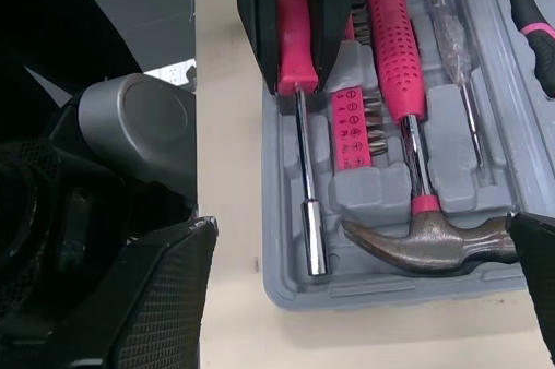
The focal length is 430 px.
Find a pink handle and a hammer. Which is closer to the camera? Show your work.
Pink handle: at (400, 72), depth ~ 21.6 cm
Hammer: at (436, 249), depth ~ 17.9 cm
Compare the depths: 17.9 < 21.6
Closer: hammer
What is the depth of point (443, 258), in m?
0.177
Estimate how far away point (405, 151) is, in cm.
20.6
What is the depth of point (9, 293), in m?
0.246
